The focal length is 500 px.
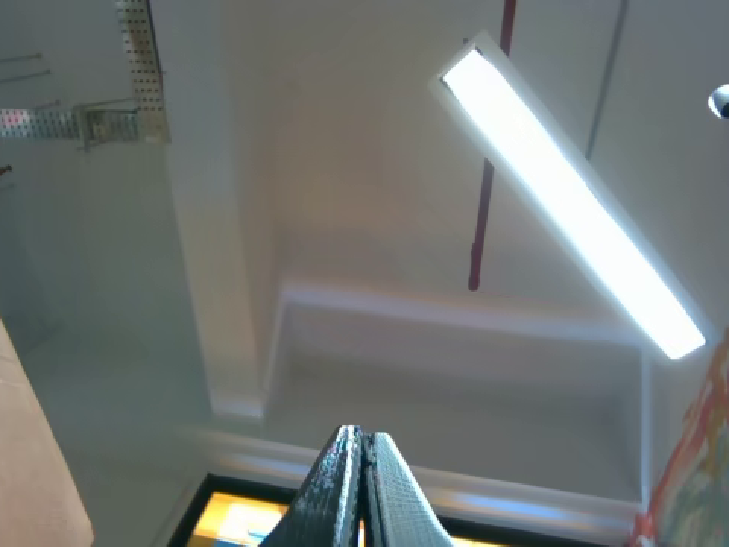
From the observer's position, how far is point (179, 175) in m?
2.19

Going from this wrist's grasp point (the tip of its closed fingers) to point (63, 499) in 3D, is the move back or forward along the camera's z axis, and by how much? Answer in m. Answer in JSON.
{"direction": "forward", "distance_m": 0.645}

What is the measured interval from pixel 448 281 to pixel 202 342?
1.33 m

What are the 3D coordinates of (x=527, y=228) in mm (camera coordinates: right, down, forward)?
(760, -208, 2291)

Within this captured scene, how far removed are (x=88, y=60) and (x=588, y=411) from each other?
3.12 m

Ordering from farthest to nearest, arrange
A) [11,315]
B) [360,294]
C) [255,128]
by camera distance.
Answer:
1. [11,315]
2. [360,294]
3. [255,128]

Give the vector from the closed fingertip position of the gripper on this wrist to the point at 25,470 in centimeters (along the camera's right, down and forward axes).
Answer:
(-45.9, 23.2, 56.8)

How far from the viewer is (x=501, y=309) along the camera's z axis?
253.3 centimetres

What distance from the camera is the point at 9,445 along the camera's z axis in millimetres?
632

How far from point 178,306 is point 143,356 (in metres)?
0.56

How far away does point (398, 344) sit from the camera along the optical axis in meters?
2.77

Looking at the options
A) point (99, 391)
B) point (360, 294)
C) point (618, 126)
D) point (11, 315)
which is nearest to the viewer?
point (618, 126)

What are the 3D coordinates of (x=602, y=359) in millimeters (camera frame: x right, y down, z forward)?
(1246, 450, 2564)

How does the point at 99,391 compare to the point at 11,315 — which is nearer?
the point at 99,391

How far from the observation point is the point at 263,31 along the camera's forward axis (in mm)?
2066

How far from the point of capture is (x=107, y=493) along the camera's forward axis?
8.477 feet

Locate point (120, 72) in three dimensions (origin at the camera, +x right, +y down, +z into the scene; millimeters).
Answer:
(-1126, -929, 2272)

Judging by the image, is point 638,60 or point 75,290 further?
point 75,290

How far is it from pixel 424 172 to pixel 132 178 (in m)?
1.54

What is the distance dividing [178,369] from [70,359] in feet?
2.43

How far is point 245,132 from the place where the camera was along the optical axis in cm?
214.9

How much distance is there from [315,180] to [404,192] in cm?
43.2

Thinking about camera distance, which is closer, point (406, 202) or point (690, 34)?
point (690, 34)

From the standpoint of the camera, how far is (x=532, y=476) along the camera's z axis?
253.9cm

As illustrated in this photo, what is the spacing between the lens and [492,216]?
2293 mm

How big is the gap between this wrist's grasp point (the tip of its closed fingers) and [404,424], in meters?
2.79

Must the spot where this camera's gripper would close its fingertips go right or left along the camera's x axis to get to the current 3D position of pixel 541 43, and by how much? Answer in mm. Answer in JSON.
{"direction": "right", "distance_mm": 682}
